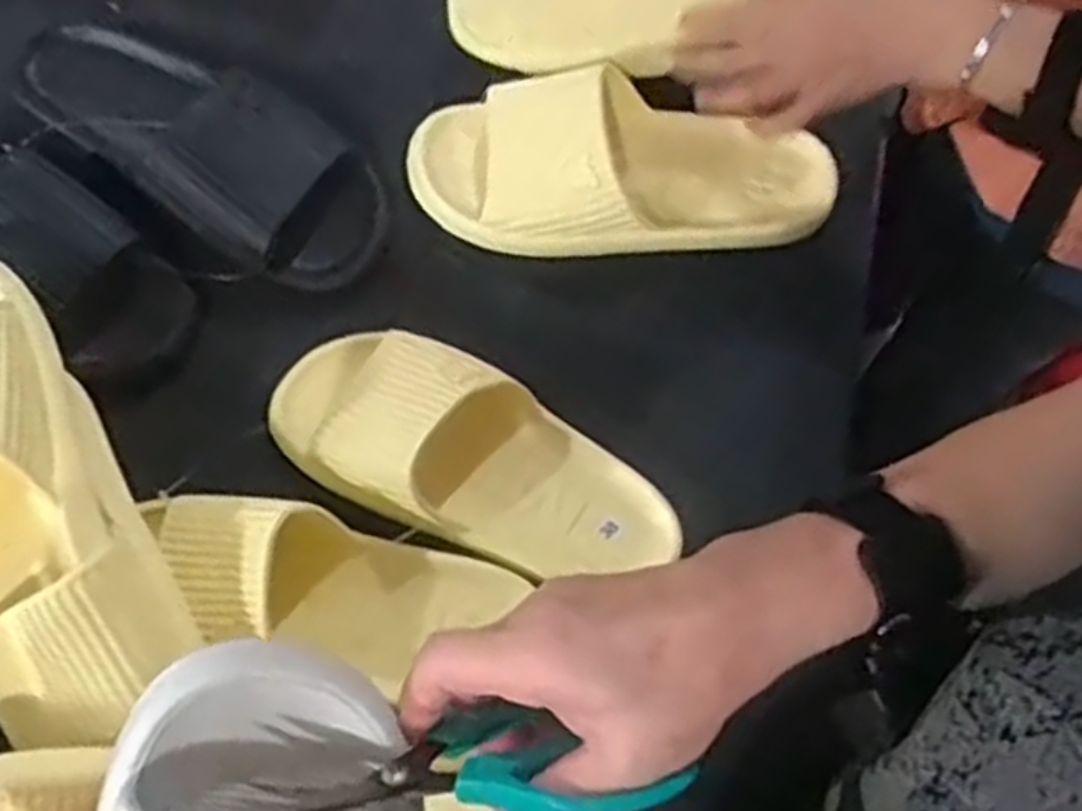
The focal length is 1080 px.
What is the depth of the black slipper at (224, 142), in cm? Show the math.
Edge pixels: (60, 26), (362, 274)
Actual size across the view ≈ 24.5 cm
Size in the image = √((362 − 60)² + (274 − 26)²) = 391 px
Depth = focal length × actual size ÷ size in the image = 1080 × 24.5 ÷ 391 = 67.7 cm
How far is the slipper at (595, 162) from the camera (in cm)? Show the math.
Edge pixels: (406, 170), (829, 148)
Actual size across the view ≈ 26.3 cm
Size in the image = √((829 − 406)² + (170 − 148)²) = 424 px
Depth = focal length × actual size ÷ size in the image = 1080 × 26.3 ÷ 424 = 67.0 cm
